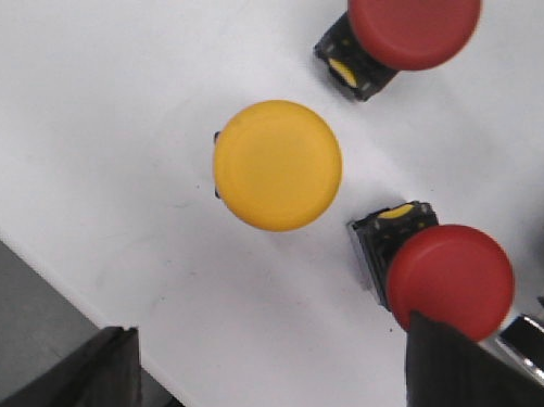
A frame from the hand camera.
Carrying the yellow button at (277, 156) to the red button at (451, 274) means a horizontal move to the right in the frame.
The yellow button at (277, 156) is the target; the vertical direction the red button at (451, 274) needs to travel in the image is up.
